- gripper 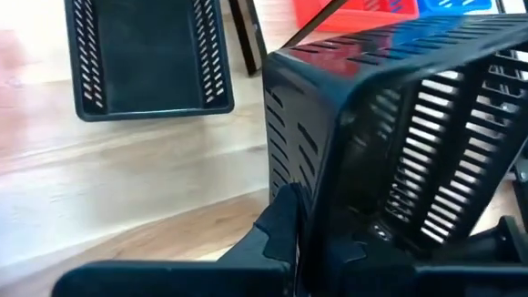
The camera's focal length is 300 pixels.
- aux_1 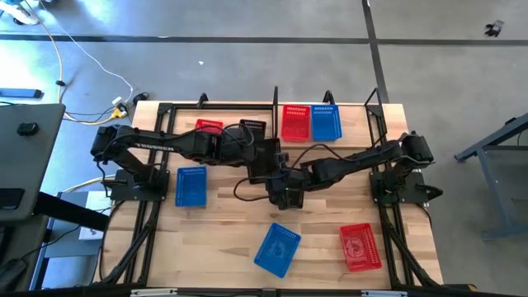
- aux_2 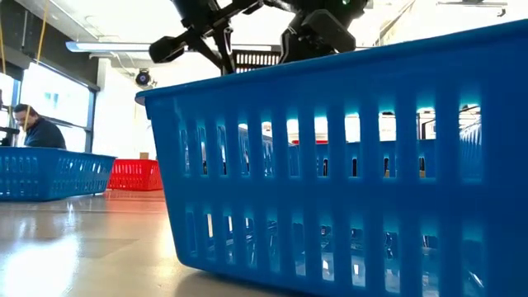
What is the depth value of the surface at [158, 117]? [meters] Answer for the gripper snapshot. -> around 0.242 meters
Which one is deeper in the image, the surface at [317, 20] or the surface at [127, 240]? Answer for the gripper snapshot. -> the surface at [127, 240]
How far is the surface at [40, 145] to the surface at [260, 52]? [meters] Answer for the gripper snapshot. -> around 0.205 meters
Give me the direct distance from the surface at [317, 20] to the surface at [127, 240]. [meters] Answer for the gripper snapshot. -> around 0.238 meters
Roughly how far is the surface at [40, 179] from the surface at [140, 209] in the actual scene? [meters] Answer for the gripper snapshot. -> around 0.080 meters
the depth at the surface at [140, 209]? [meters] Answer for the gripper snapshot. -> around 0.266 meters
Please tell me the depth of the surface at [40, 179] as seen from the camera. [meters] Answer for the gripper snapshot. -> around 0.243 meters
